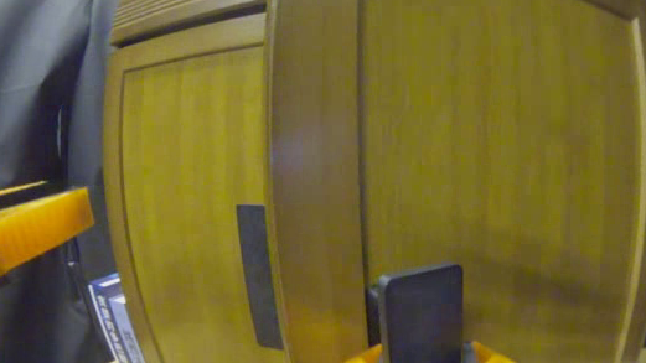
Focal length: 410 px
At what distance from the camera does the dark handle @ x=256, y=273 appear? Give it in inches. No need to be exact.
13 inches
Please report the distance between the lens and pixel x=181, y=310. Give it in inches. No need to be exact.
16 inches
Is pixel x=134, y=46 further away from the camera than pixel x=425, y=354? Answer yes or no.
Yes
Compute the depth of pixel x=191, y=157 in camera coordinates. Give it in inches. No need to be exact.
15 inches
